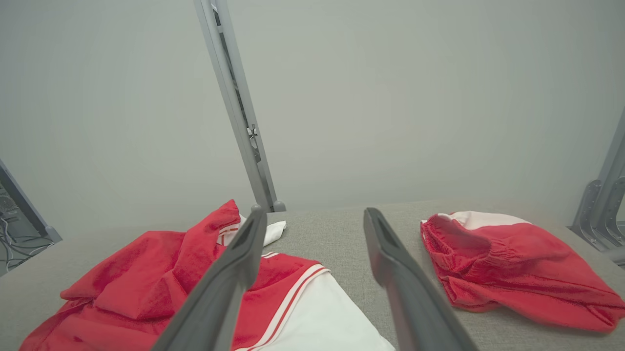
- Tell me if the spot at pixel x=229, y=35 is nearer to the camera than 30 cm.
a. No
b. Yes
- a
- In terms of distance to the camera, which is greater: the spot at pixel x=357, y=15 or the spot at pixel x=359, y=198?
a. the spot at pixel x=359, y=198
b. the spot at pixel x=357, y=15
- a
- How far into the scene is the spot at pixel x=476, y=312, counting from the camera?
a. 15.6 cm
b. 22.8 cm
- b
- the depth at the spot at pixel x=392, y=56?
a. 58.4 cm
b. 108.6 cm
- a
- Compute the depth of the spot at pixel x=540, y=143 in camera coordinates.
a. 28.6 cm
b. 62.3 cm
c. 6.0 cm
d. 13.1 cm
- b
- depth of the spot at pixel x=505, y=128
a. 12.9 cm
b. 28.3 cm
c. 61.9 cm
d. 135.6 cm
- c
